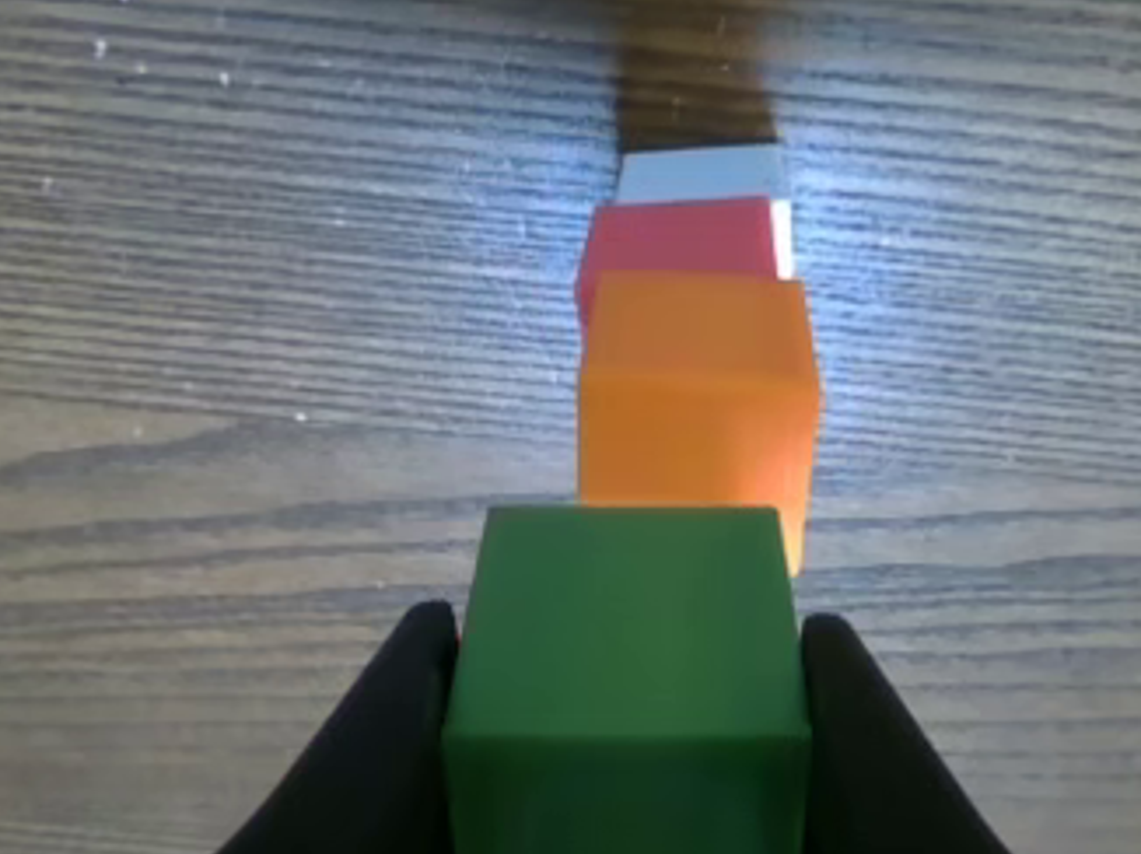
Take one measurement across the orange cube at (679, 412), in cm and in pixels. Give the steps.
Real span ≈ 2.6 cm
Edges: (580, 400), (816, 430)
Span in pixels = sqrt((816 - 580)^2 + (430 - 400)^2) = 238 px
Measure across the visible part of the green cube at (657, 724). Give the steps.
Real span ≈ 2.4 cm
Edges: (446, 724), (806, 724)
Span in pixels = 806 - 446 = 360 px
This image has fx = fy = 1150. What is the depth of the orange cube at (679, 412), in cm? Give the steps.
Depth = focal length * real span / span in pixels = 1150 * 2.6 / 238 = 12.6 cm
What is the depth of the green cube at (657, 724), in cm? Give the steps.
Depth = focal length * real span / span in pixels = 1150 * 2.4 / 360 = 7.7 cm
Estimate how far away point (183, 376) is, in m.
0.216
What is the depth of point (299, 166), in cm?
19.6
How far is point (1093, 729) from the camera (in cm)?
24.5
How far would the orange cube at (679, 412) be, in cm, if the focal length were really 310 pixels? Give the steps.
Depth = focal length * real span / span in pixels = 310 * 2.6 / 238 = 3.4 cm
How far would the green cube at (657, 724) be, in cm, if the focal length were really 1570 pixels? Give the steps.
Depth = focal length * real span / span in pixels = 1570 * 2.4 / 360 = 10.5 cm
